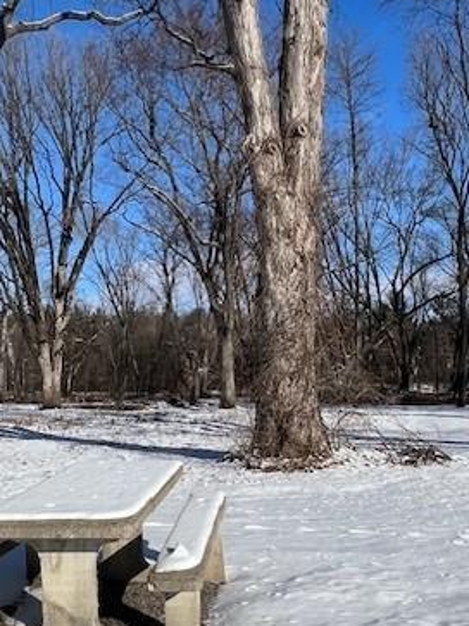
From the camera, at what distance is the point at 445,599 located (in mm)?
4240

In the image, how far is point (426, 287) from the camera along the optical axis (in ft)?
144

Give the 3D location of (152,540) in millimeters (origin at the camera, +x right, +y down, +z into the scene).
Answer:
(-618, 1718, 5812)

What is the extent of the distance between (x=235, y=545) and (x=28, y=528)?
8.67ft

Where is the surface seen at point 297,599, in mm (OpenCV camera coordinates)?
(354, 1606, 4305)

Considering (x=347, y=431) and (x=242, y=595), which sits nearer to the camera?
(x=242, y=595)

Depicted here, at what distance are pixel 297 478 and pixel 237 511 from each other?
1984 millimetres

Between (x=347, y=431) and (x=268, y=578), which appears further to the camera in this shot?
(x=347, y=431)

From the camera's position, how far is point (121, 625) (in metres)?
3.98

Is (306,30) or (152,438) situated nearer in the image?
(306,30)

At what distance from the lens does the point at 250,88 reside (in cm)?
1011

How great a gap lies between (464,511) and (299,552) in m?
2.20

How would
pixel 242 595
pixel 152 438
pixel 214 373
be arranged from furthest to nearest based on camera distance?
pixel 214 373 > pixel 152 438 > pixel 242 595

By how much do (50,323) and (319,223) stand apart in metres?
17.3

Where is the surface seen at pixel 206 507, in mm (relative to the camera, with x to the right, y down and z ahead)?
(-171, 1174, 4658)

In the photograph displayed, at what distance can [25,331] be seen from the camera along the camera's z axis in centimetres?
2860

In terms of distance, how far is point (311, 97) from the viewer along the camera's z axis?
1031 centimetres

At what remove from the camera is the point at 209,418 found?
19.6 meters

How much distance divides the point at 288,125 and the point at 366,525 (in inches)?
218

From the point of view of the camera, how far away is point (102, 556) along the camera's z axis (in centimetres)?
446

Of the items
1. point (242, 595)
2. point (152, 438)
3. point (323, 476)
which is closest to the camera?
point (242, 595)

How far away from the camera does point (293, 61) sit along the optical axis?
10.3 metres

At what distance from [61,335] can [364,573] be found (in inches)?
868
